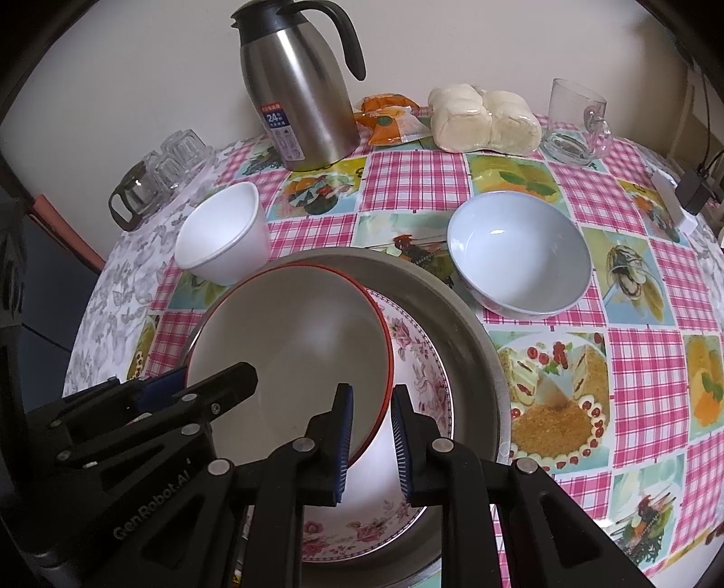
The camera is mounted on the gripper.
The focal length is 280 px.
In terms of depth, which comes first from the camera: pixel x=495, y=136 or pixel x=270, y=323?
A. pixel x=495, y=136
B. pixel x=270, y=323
B. pixel x=270, y=323
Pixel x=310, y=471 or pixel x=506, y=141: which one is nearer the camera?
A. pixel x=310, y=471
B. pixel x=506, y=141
A. pixel x=310, y=471
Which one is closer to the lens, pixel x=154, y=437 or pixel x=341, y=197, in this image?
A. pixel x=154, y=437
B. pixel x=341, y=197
A. pixel x=154, y=437
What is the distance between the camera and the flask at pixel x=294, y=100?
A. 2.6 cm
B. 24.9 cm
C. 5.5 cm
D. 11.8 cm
B. 24.9 cm
